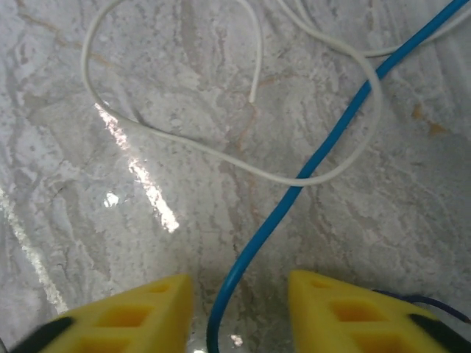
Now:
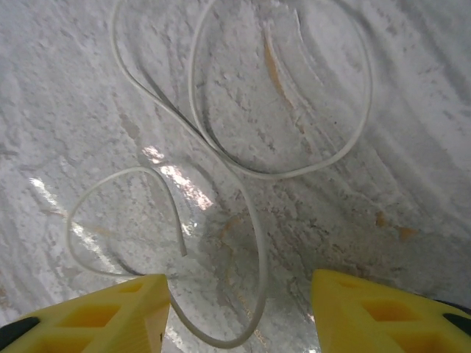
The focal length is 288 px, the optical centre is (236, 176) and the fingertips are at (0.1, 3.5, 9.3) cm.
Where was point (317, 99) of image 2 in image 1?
out of view
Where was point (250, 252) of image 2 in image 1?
[275, 118]
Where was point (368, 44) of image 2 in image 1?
out of view
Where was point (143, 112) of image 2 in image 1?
out of view
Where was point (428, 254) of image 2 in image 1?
[449, 154]
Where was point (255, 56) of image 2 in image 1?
out of view
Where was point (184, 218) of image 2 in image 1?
[212, 64]
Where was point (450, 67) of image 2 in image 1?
out of view
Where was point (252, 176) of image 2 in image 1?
[305, 36]
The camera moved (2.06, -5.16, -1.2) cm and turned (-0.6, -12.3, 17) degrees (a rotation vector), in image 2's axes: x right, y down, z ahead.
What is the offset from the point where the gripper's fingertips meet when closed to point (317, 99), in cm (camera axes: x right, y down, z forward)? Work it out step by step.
Match in image 1: out of view, so can't triangulate
Estimated depth ≈ 8.7 cm
Right of the camera = (x − centre x) × depth / focal length = (317 − 236) × 8.7 / 288 = 2.4 cm
Down from the camera = (y − centre y) × depth / focal length = (99 − 176) × 8.7 / 288 = -2.3 cm
From the fingertips = (right, down, depth) − fingertips = (2.4, -2.3, 8.7) − (0.1, 3.5, 9.3) = (2.3, -5.8, -0.6) cm
Would the fingertips close on that exact spot? no
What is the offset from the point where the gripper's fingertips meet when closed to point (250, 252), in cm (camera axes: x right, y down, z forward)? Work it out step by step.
Match in image 1: (275, 118)
Lens distortion: small
Without the rotation = (275, 118) rotated by (0.6, 12.3, -17) degrees = (319, 93)
Shift in y = 93 − 252 = -159 px
Pixels from centre = 93 − 176 = -83 px
Depth = (focal length × move down − pixels from centre × move ahead) / shift = (288 × (-5.16) − (-83) × (-1.2)) / (-159) = (-1486.08 − 99.6) / (-159) = -1585.68 / (-159) = 10.0 cm
Right of the camera = (x − centre x) × depth / focal length = (250 − 236) × 10.0 / 288 = 0.5 cm
Down from the camera = (y − centre y) × depth / focal length = (252 − 176) × 10.0 / 288 = 2.6 cm
From the fingertips = (right, down, depth) − fingertips = (0.5, 2.6, 10.0) − (0.1, 3.5, 9.3) = (0.4, -0.9, 0.7) cm
Would the fingertips close on that exact spot? maybe
